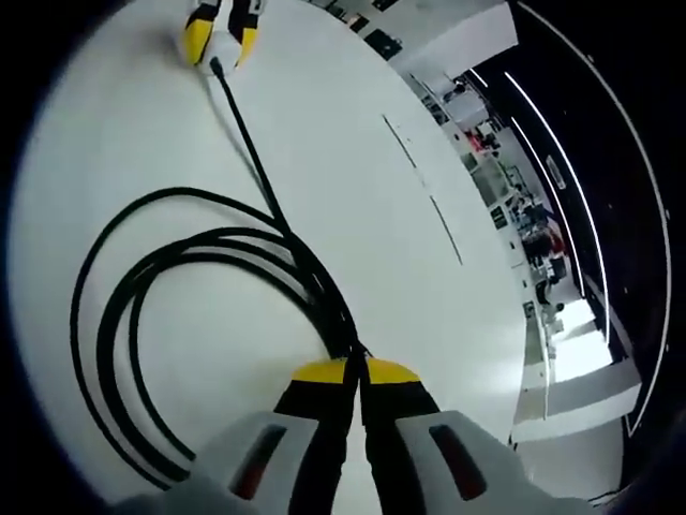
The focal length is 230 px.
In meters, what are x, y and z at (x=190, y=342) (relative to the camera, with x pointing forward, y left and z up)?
(0.080, 0.078, -0.039)

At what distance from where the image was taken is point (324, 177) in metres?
0.18

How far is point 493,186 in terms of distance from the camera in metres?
1.63

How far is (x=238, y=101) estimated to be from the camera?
0.473 ft

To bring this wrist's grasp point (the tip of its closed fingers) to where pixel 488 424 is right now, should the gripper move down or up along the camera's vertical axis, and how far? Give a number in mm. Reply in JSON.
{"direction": "down", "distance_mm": 211}

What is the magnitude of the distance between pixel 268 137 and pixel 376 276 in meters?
0.15

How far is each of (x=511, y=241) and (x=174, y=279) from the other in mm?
2377

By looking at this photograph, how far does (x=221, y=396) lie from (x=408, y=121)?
587 mm

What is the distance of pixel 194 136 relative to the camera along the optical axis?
0.11 metres

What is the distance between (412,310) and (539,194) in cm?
672.5

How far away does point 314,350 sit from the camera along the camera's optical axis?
124 millimetres

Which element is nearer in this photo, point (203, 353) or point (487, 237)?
point (203, 353)

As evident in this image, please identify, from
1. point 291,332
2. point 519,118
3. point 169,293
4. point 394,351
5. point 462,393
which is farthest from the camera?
point 519,118

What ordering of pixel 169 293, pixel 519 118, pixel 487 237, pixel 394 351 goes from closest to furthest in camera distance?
1. pixel 169 293
2. pixel 394 351
3. pixel 487 237
4. pixel 519 118

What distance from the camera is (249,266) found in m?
0.12

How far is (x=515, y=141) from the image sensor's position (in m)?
4.43

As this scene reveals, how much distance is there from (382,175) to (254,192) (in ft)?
0.54

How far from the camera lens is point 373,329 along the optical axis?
0.16m

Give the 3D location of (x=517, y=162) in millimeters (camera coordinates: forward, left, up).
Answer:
(4618, -4444, 2709)

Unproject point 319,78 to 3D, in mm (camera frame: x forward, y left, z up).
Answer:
(259, 55, 278)

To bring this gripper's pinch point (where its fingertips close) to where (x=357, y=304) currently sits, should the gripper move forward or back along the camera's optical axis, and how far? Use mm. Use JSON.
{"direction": "forward", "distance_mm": 32}

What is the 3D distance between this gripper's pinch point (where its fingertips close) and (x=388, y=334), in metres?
0.04

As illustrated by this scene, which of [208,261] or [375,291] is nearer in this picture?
[208,261]

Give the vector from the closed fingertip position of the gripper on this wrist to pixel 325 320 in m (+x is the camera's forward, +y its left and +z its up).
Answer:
(0.011, 0.031, 0.018)

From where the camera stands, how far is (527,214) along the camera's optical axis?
4.21m

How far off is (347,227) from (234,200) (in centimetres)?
9.2

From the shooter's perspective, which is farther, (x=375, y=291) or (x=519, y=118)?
(x=519, y=118)
